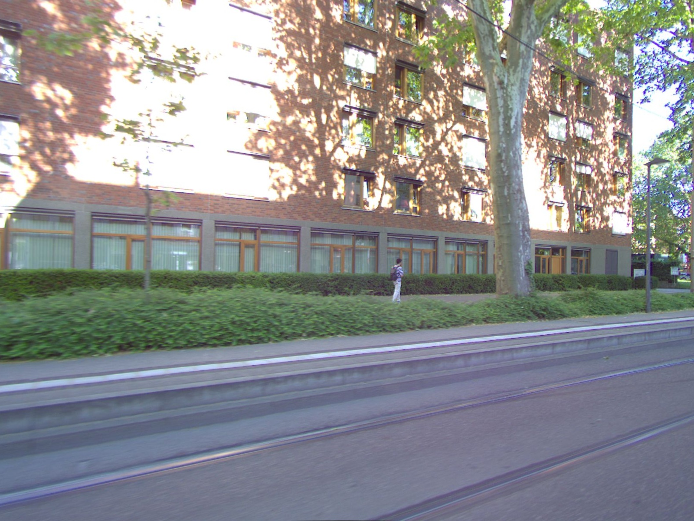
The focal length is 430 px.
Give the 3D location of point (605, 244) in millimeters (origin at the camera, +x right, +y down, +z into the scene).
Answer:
(20500, -1195, 33768)

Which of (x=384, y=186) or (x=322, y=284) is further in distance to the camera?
(x=384, y=186)

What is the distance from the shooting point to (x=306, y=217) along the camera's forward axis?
2030 centimetres

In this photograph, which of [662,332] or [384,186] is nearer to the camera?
[662,332]

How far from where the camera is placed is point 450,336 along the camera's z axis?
23.4 feet

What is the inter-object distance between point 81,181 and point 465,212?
19689 millimetres

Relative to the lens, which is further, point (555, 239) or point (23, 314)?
point (555, 239)

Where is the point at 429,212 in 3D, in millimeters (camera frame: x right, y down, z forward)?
(4688, -2627, 24315)

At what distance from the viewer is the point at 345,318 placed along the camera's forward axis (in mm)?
7959

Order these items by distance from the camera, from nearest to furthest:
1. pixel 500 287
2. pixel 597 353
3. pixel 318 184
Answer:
pixel 597 353 < pixel 500 287 < pixel 318 184

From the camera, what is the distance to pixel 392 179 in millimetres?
22852

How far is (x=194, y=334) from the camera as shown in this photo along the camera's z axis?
643 cm

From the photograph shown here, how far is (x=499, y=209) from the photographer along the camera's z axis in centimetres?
1091

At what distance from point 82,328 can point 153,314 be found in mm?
919

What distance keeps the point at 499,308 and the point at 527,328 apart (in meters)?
2.10

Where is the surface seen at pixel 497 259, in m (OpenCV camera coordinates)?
(3.95, -0.03, 11.17)

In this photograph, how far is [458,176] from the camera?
25.4 m

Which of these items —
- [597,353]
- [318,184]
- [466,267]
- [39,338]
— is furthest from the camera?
[466,267]

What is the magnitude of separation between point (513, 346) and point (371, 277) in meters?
13.4

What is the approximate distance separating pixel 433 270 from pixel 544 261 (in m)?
11.8

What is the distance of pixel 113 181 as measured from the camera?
16.2 m

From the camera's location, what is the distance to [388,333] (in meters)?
7.81

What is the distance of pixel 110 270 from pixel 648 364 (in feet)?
49.2
